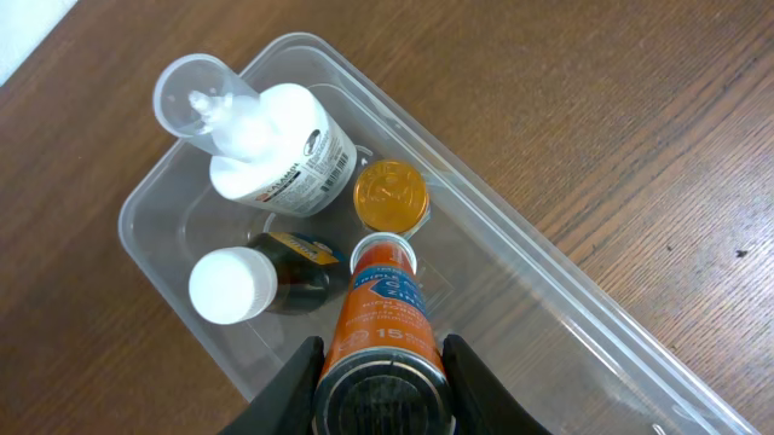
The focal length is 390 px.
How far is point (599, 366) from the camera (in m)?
0.236
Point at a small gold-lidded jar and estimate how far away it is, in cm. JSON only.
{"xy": [391, 187], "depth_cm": 20.8}
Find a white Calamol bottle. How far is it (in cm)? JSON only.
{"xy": [275, 140], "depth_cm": 17.0}
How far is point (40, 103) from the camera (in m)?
0.319
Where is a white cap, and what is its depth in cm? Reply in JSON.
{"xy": [232, 283], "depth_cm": 15.5}
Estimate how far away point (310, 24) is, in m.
0.286
